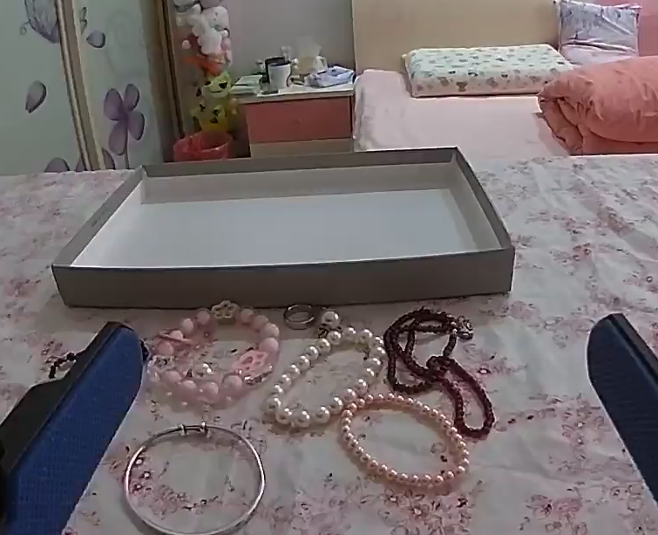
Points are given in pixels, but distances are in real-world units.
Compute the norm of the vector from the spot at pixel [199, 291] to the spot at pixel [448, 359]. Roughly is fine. About 7 inches.
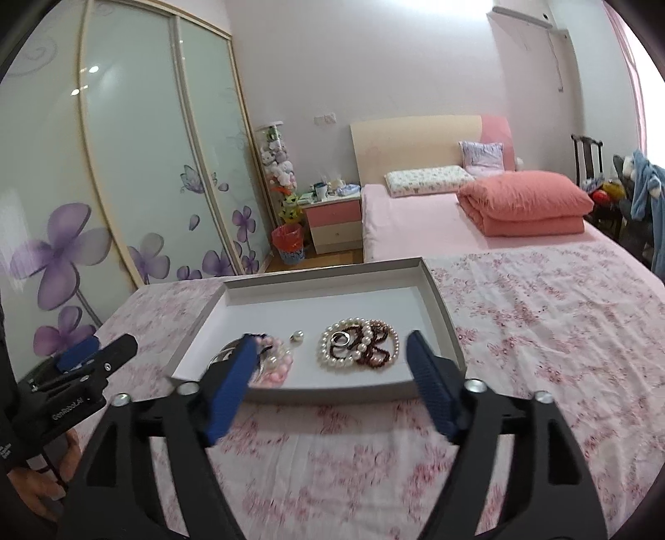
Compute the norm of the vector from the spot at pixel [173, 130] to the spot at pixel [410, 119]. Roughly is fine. About 69 inches.
